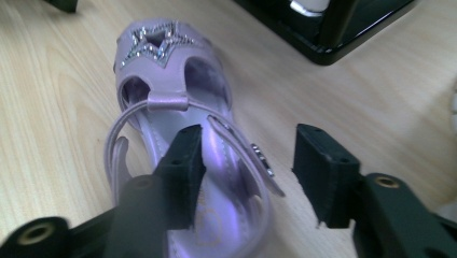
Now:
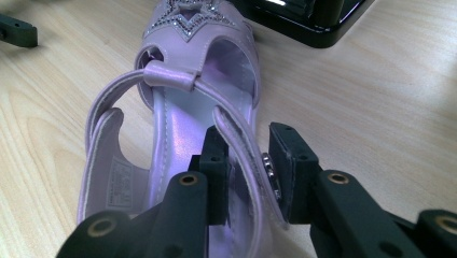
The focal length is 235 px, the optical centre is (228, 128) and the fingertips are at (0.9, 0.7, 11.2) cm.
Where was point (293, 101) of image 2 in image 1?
[283, 105]
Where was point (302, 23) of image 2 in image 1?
[308, 39]
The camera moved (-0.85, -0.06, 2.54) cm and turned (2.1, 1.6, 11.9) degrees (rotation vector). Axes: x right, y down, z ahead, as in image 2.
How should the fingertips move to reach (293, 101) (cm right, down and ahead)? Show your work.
In image 1: (283, 105)
Lens distortion: small
Without the rotation = (283, 105) rotated by (-2.1, -1.6, -11.9) degrees = (271, 104)
Parallax in x = 271 - 293 = -22 px
Pixels from centre = 271 - 228 = 43 px
Depth = (focal length * move right - pixels from centre * move ahead) / parallax = (235 * (-0.85) - 43 * 2.54) / (-22) = (-199.75 - 109.22) / (-22) = -308.97 / (-22) = 14.0 cm
Right of the camera = (x - centre x) * depth / focal length = (293 - 228) * 14.0 / 235 = 3.9 cm
Down from the camera = (y - centre y) * depth / focal length = (101 - 128) * 14.0 / 235 = -1.6 cm
From the fingertips = (right, down, depth) - fingertips = (3.9, -1.6, 14.0) - (0.9, 0.7, 11.2) = (3.0, -2.3, 2.8) cm
Is that point where the fingertips would close? no
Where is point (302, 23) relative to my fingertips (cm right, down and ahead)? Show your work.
In image 1: (308, 39)
Lens distortion: small
Without the rotation = (308, 39) rotated by (-2.1, -1.6, -11.9) degrees = (281, 36)
Parallax in x = 281 - 302 = -21 px
Pixels from centre = 281 - 228 = 53 px
Depth = (focal length * move right - pixels from centre * move ahead) / parallax = (235 * (-0.85) - 53 * 2.54) / (-21) = (-199.75 - 134.62) / (-21) = -334.37 / (-21) = 15.9 cm
Right of the camera ≈ 5.1 cm
Down from the camera ≈ -7.3 cm
From the fingertips = (right, down, depth) - fingertips = (5.1, -7.3, 15.9) - (0.9, 0.7, 11.2) = (4.2, -8.0, 4.7) cm
Is that point where the fingertips would close? no
